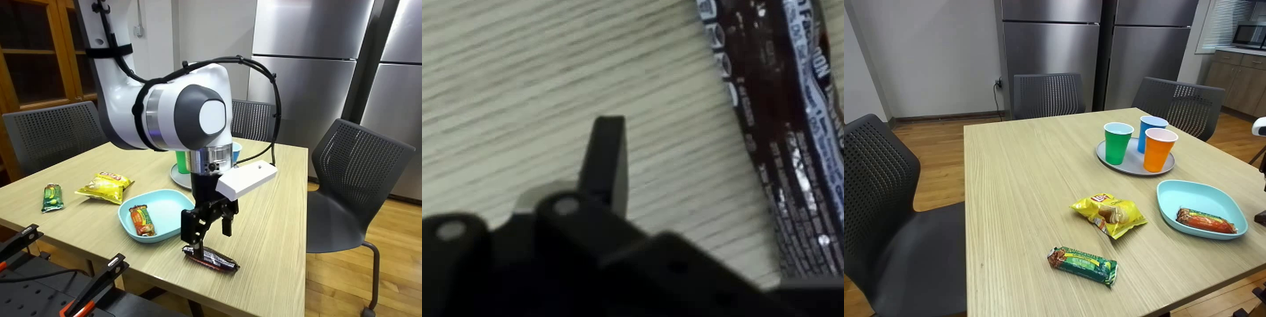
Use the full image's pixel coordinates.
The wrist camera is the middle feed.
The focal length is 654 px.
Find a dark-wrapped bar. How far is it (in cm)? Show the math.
Location: (787, 108)
Edge pixels: (732, 108), (834, 83)
Span in pixels = sqrt((834 - 732)^2 + (108 - 83)^2) = 105 px
Physical span ≈ 2.9 cm
Distance = focal length * physical span / span in pixels = 654 * 2.9 / 105 = 18.1 cm
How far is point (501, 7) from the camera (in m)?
0.191
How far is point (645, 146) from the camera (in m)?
0.203
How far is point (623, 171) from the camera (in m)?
0.143
